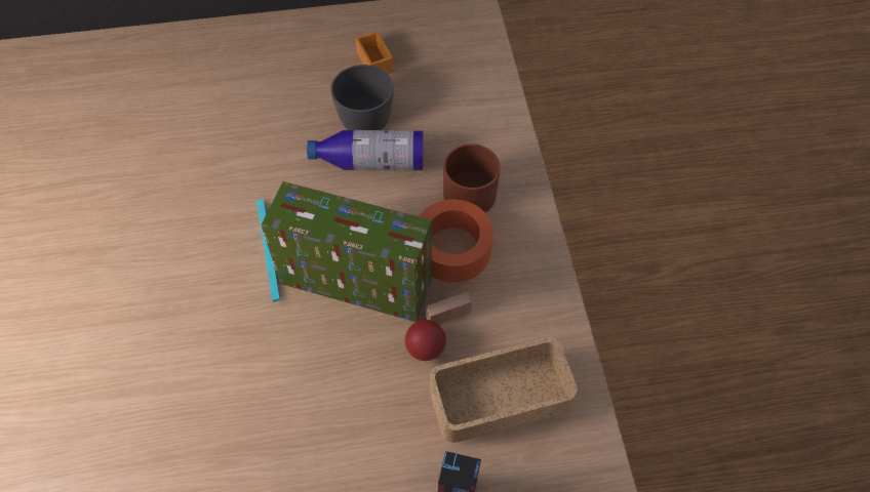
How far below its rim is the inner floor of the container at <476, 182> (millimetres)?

65 mm

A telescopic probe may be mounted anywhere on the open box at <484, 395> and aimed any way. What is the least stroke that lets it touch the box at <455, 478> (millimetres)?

42 mm

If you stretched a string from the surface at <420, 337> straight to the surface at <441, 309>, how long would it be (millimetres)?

63 mm

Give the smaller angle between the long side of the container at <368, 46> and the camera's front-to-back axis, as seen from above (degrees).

25°

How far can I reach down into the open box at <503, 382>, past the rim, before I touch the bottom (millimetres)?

44 mm

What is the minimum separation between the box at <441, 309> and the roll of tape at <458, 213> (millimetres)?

35 mm

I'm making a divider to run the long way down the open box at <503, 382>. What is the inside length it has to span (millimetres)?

169 mm

